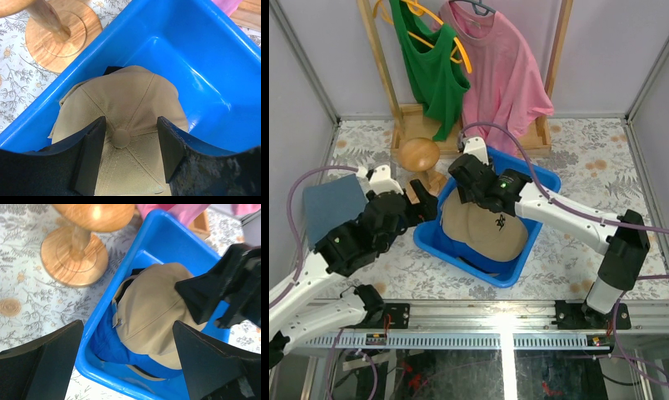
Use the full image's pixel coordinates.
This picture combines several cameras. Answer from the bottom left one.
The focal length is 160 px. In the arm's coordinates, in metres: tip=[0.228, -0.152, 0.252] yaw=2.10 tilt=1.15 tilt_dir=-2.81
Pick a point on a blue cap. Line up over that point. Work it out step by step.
Blue cap: pixel (108, 348)
Spot straight below the gripper: (86, 334)
Error right in the picture ~ 0.033 m
Error up in the picture ~ -0.030 m
Picture right, in the arm's axes = (cos(yaw), sin(yaw)) = (cos(2.10), sin(2.10)) = (-0.505, 0.863)
Picture up, in the arm's axes = (-sin(yaw), cos(yaw)) = (-0.863, -0.505)
Move = error right * picture right + error up * picture up = 0.033 * (-0.505, 0.863) + (-0.030) * (-0.863, -0.505) = (0.009, 0.044) m
Target = tip + move = (0.228, -0.152) + (0.009, 0.044) = (0.237, -0.108) m
Distance to move = sqrt(0.009**2 + 0.044**2) = 0.045 m
Lined up to begin with (within 0.02 m)? 0.045 >= 0.02, so no
